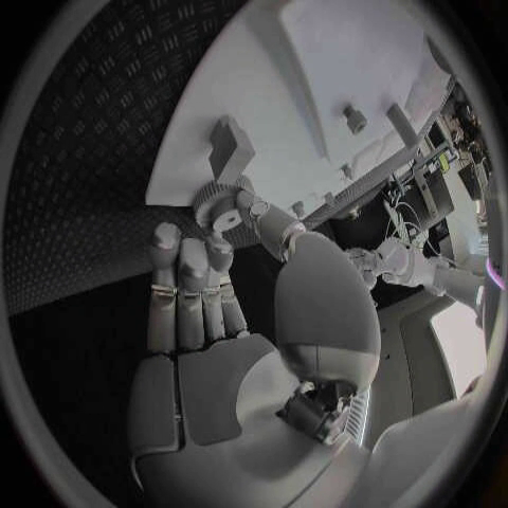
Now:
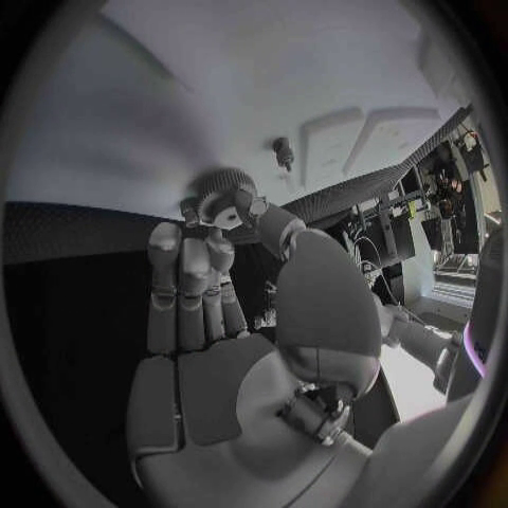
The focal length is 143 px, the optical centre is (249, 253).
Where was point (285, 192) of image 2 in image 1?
[341, 185]
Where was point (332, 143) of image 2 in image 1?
[367, 157]
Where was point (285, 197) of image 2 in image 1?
[340, 188]
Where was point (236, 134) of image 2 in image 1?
[330, 169]
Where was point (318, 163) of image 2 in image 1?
[360, 167]
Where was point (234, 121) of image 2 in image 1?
[331, 165]
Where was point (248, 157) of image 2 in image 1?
[330, 175]
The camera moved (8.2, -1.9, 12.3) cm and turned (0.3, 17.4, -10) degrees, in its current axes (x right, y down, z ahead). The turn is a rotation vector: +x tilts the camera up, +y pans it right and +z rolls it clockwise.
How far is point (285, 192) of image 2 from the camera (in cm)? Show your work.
Match in image 1: (341, 185)
Lens distortion: too large to triangulate
Estimated depth: about 20.1 cm
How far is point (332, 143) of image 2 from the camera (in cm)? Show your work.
Match in image 1: (367, 157)
Lens distortion: too large to triangulate
Estimated depth: about 9.7 cm
